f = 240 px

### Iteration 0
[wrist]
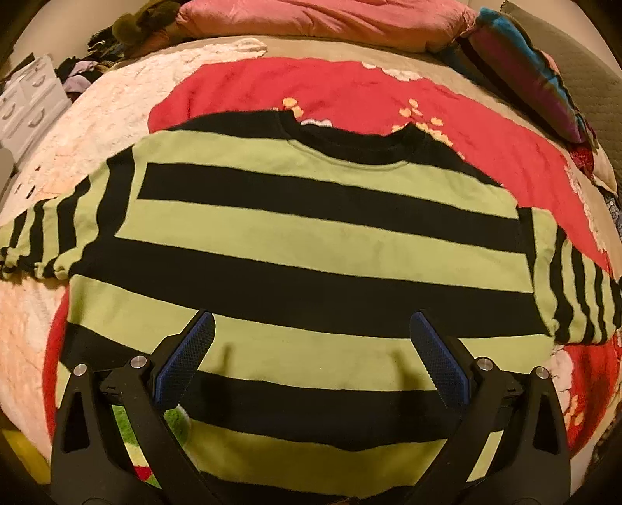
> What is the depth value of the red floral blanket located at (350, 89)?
~10.9 inches
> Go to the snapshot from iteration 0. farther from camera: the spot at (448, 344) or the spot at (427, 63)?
The spot at (427, 63)

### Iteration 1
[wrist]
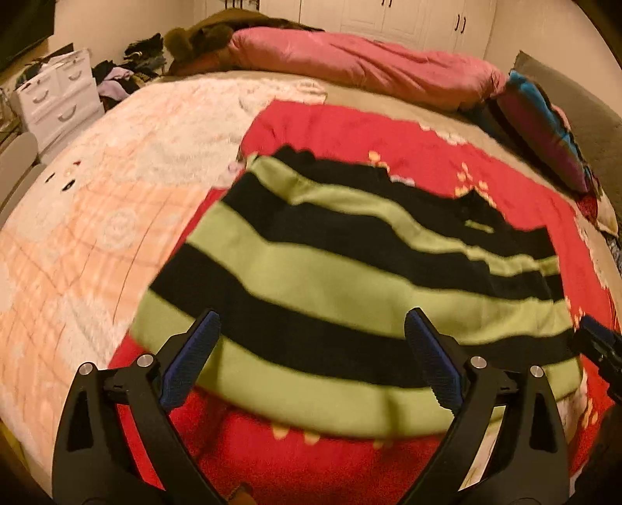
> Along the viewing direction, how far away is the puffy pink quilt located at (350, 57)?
~21.0 inches
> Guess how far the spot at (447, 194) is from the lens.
~11.2 inches
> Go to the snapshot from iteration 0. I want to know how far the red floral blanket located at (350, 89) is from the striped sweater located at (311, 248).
~9.8 inches
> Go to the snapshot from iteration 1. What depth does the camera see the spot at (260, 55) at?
~23.6 inches
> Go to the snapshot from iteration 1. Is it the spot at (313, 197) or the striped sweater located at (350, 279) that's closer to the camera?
The striped sweater located at (350, 279)
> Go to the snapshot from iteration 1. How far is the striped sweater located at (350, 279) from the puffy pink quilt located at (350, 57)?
~27.6 inches
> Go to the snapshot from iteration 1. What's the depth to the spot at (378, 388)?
~5.1 inches
